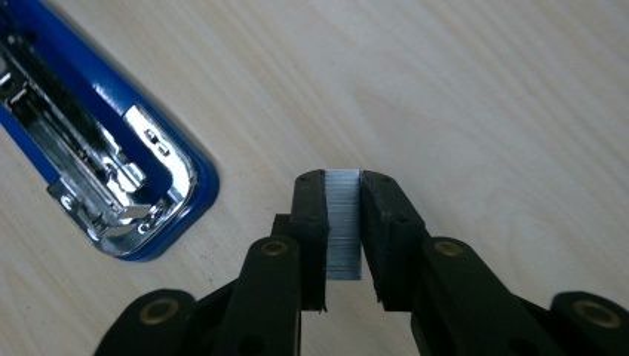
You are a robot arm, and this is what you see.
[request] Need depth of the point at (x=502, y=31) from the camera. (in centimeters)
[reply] It's 14.4 centimetres away.
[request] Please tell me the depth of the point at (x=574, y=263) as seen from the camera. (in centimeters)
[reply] About 13.6 centimetres from the camera.
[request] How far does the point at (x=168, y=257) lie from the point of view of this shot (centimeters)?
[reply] Close to 14.5 centimetres.
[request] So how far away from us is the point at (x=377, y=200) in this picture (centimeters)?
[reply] I'd estimate 8.3 centimetres.
